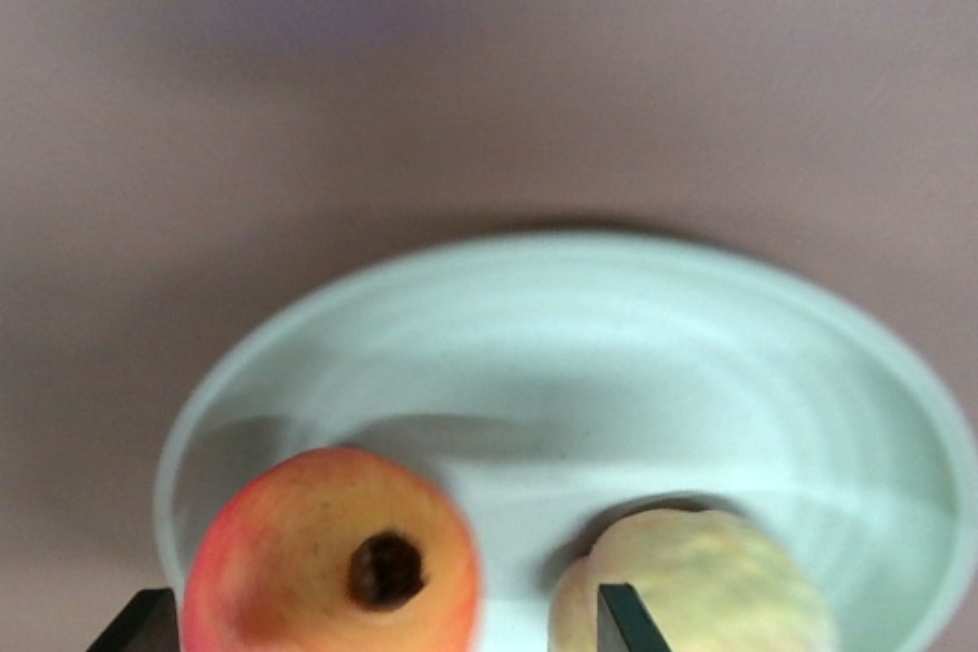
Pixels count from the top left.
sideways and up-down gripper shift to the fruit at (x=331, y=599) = Left 0.5 inches / up 0.1 inches.
